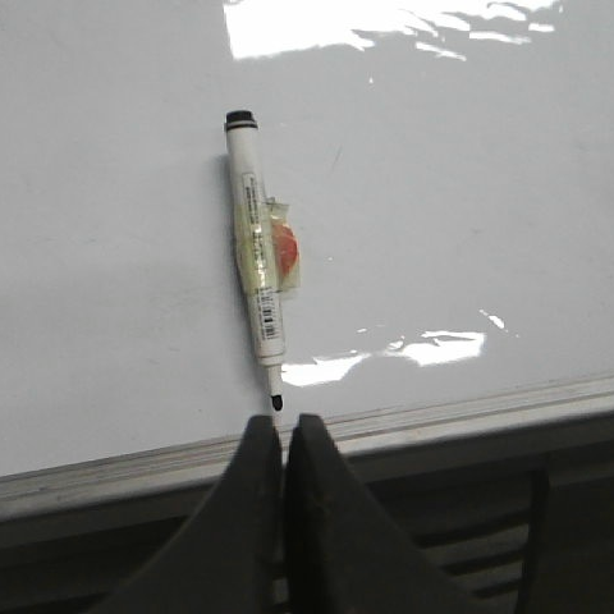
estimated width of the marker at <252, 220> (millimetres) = 18
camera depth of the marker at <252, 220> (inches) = 11.1
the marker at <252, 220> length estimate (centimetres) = 13.6
